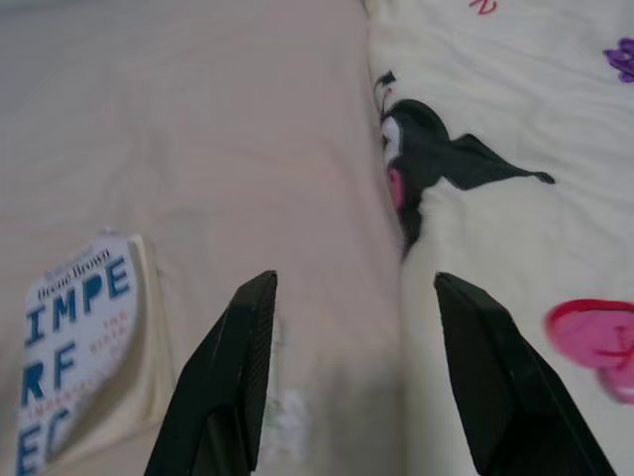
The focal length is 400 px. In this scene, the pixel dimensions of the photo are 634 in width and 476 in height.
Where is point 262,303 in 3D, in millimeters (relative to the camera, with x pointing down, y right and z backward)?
(15, -12, -91)

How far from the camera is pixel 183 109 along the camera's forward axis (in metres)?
0.57

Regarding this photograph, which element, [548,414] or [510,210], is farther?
[510,210]

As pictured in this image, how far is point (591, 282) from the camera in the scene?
0.942 ft

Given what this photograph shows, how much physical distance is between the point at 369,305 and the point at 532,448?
29.2cm

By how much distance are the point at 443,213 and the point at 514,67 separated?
20.1 centimetres

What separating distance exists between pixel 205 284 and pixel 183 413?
13.97 inches

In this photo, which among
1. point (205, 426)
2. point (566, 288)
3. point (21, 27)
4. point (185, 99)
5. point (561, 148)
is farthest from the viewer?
point (21, 27)

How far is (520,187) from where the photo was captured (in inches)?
13.35

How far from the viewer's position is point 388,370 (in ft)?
1.08

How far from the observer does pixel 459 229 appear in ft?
1.07

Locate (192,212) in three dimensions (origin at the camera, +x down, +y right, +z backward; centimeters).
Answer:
(-2.5, -14.2, -46.0)

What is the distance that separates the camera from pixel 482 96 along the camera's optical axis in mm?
401

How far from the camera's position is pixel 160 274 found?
1.386 ft

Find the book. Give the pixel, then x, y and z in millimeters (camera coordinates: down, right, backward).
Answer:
[73, 348], at (106, -228, -376)

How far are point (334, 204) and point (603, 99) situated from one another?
0.27 metres

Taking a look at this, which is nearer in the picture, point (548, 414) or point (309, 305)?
point (548, 414)

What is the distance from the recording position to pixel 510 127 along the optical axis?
376 millimetres
